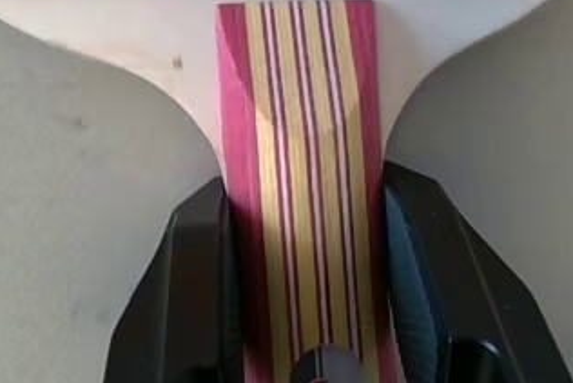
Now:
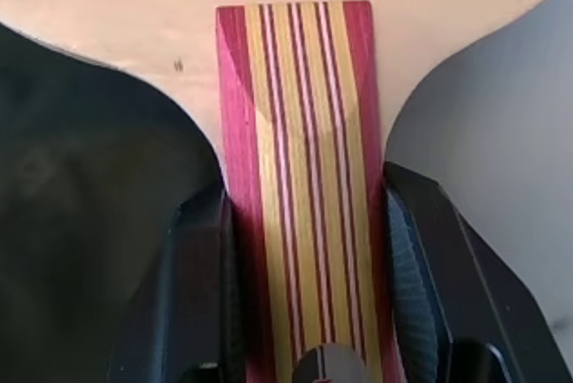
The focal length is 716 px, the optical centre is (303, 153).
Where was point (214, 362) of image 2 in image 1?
on the gripper
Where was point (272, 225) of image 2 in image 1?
moved
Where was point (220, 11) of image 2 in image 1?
moved
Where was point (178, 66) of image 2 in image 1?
moved
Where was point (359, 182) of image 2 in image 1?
moved
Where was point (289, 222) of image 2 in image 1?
moved
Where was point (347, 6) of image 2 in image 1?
moved
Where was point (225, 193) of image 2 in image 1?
on the gripper
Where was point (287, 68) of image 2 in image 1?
moved
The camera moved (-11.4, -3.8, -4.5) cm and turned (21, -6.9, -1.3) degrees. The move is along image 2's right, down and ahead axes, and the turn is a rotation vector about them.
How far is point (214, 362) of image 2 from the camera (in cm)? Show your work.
In image 1: it moves with the camera, so can't triangulate
Depth ≈ 7.9 cm
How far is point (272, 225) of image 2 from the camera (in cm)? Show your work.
In image 1: it moved, so can't triangulate
Depth ≈ 10.8 cm
